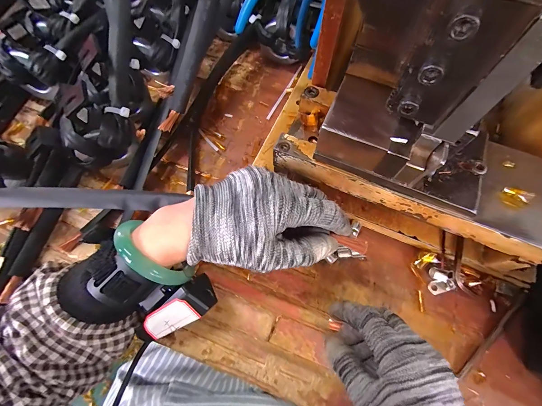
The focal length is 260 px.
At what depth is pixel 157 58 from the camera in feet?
1.055

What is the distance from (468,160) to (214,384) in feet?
1.210

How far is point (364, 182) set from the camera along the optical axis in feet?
0.712

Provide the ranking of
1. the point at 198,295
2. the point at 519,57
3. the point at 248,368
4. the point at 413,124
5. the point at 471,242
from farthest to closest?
the point at 471,242 → the point at 248,368 → the point at 198,295 → the point at 413,124 → the point at 519,57

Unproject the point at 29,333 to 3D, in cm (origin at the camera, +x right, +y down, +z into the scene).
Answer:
(-17.3, 9.4, 18.5)

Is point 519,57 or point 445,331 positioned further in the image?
point 445,331

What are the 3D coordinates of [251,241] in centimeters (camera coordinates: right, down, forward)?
(-1.3, 2.6, 17.4)

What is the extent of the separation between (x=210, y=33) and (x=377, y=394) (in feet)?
1.223

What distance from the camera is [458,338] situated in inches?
9.58

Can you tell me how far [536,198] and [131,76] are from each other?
400mm

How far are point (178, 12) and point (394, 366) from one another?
1.368ft

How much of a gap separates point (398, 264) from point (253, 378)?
18.0 cm

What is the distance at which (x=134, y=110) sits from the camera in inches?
12.58

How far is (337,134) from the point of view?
18.6 centimetres

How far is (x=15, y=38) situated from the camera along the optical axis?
0.963 ft

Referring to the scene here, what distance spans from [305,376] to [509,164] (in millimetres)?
254

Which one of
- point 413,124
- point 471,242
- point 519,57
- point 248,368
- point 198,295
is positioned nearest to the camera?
point 519,57

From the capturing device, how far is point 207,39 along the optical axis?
29.5 centimetres

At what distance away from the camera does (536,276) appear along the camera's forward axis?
251 mm

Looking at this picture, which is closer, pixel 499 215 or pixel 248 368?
pixel 499 215

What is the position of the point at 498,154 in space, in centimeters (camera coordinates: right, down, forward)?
(19.7, -4.2, 22.4)

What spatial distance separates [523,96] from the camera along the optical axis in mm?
301

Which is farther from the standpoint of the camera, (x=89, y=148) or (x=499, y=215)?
(x=89, y=148)
